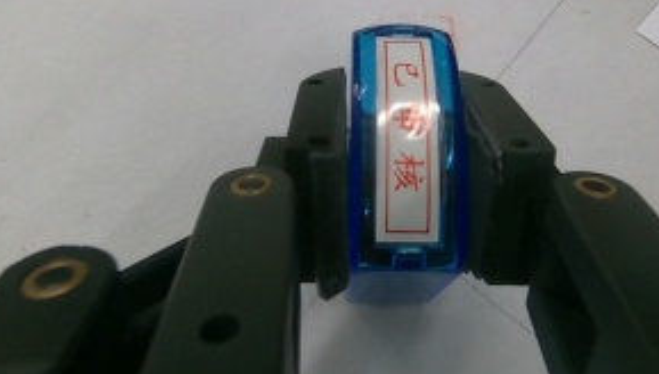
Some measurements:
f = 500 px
the stamp at [404, 160] depth estimate: 9.1 centimeters
depth of the spot at [14, 158]: 14.8 centimeters
nearer of the spot at [135, 354] and the spot at [391, 270]: The spot at [135, 354]
